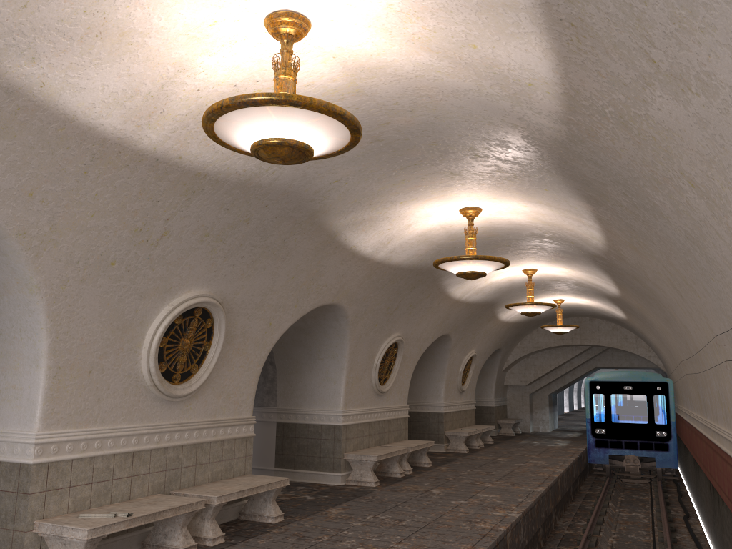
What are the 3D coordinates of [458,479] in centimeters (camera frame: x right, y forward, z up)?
(167, 1146, -370)

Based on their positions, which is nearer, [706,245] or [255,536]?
[706,245]

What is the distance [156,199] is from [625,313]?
522 inches

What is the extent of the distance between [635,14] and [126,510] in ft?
18.3

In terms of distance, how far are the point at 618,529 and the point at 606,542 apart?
1409 mm

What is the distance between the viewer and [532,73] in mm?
3996

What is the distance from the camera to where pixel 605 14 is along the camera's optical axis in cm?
273

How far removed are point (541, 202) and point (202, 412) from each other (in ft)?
15.4

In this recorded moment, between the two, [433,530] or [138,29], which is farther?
[433,530]

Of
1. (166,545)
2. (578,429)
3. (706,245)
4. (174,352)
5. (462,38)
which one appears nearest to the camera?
(462,38)

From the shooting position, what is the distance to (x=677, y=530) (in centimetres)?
1231

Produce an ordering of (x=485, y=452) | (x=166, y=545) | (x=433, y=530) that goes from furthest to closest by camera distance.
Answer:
(x=485, y=452), (x=433, y=530), (x=166, y=545)

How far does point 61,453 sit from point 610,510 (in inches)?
495

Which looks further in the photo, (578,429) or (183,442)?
(578,429)

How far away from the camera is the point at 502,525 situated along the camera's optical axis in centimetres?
777

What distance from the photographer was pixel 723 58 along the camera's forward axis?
2.22 metres

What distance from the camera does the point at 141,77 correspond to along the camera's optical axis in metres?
4.42

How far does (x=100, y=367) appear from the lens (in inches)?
234

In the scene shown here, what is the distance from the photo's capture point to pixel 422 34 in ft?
13.4

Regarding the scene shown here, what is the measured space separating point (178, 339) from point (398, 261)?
12.6 ft

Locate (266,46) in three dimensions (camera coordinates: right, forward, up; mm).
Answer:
(-690, 4418, 1592)

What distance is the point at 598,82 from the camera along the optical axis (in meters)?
3.48

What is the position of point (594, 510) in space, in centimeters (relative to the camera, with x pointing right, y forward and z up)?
(466, 1292, -482)
